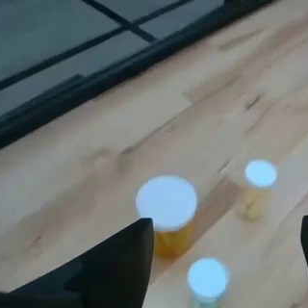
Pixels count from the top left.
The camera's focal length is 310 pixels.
- The greenish bottle located at 207,282: how do the jaws need to move on all three axes to get there in inches?
- Left 0.2 inches, down 3.1 inches, forward 2.7 inches.
- For the next grasp on the amber bottle located at 166,214, shift left or shift right?
- Left.
- Would the hand remain short of the amber bottle located at 166,214 following a 10 inches forward move along its axis? True or false?
- False.
